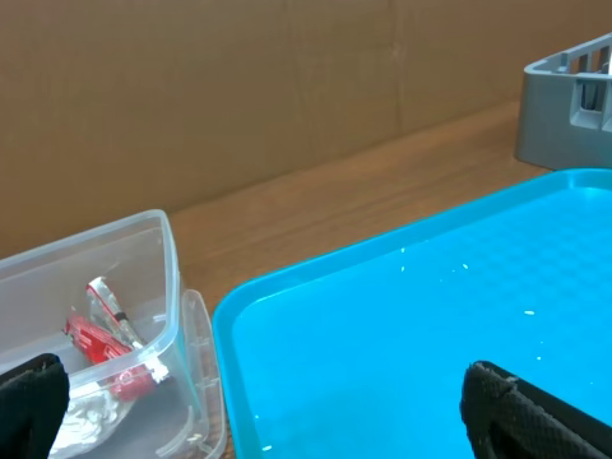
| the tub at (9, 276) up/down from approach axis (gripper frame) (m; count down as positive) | 0.12 |
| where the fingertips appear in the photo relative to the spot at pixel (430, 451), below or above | above |
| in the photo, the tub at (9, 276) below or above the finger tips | above |
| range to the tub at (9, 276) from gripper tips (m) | 0.34 |
